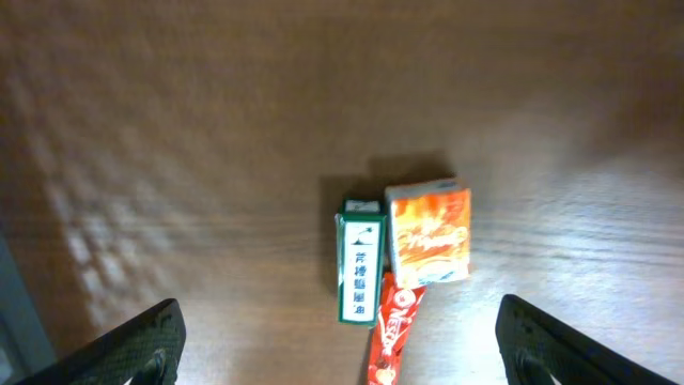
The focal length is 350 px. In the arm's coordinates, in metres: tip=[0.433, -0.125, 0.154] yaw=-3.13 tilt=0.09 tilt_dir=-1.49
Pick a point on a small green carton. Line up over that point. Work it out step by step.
Small green carton: at (361, 218)
Spot straight below the gripper: (343, 159)
Gap right in the image ≈ 0.013 m
Gap up in the image ≈ -0.034 m
Image right, in the arm's axes = (cos(yaw), sin(yaw)) = (cos(-3.13), sin(-3.13)) = (-1.000, -0.012)
Image up, in the arm's axes = (-sin(yaw), cos(yaw)) = (0.012, -1.000)
Move = gap right * image right + gap up * image up = 0.013 * (-1.000, -0.012) + (-0.034) * (0.012, -1.000) = (-0.013, 0.034) m
Target = tip + move = (0.433, -0.125) + (-0.013, 0.034) = (0.420, -0.091) m
Length of the move = sqrt((-0.013)^2 + 0.034^2) = 0.036 m
Already lined up (within 0.02 m)? 0.036 >= 0.02, so no
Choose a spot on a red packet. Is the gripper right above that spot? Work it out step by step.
Red packet: at (400, 299)
Spot straight below the gripper: (343, 159)
Gap right in the image ≈ 0.047 m
Gap up in the image ≈ -0.116 m
Image right, in the arm's axes = (cos(yaw), sin(yaw)) = (cos(-3.13), sin(-3.13)) = (-1.000, -0.012)
Image up, in the arm's axes = (-sin(yaw), cos(yaw)) = (0.012, -1.000)
Move = gap right * image right + gap up * image up = 0.047 * (-1.000, -0.012) + (-0.116) * (0.012, -1.000) = (-0.048, 0.115) m
Target = tip + move = (0.433, -0.125) + (-0.048, 0.115) = (0.385, -0.010) m
Length of the move = sqrt((-0.048)^2 + 0.115^2) = 0.125 m
Lined up (within 0.02 m)? 0.125 >= 0.02, so no
